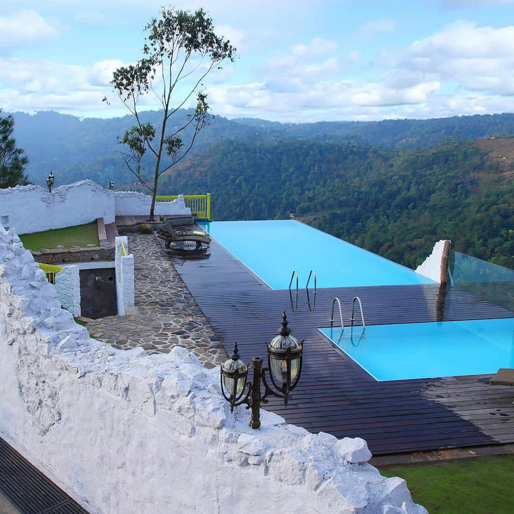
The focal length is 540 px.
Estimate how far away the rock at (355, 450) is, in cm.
365.2
